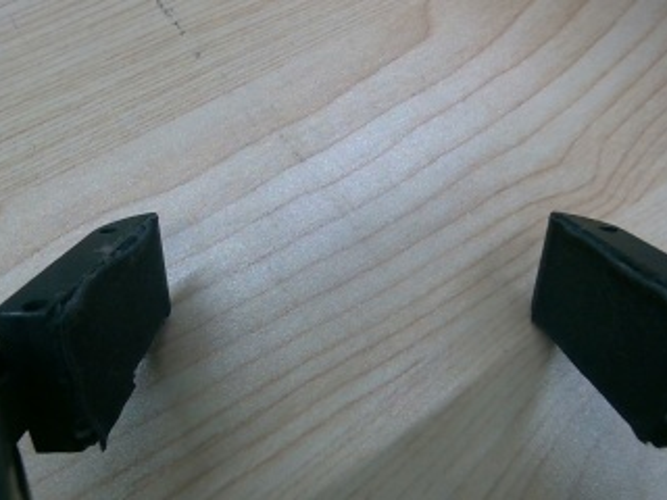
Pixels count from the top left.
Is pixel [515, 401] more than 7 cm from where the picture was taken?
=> yep
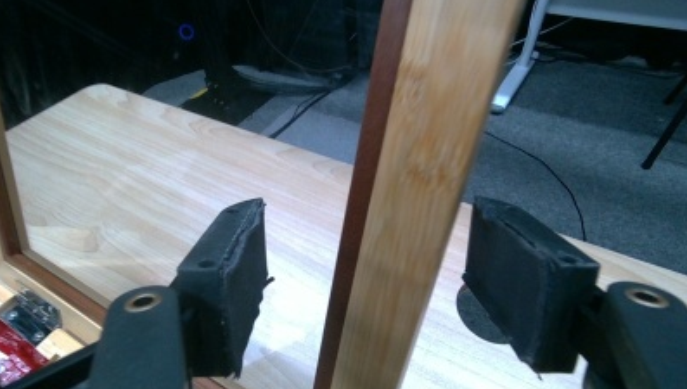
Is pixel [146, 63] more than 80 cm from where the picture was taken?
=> yep
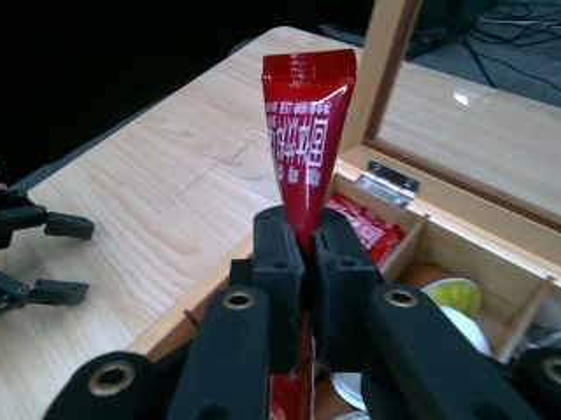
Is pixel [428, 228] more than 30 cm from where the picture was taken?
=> nope
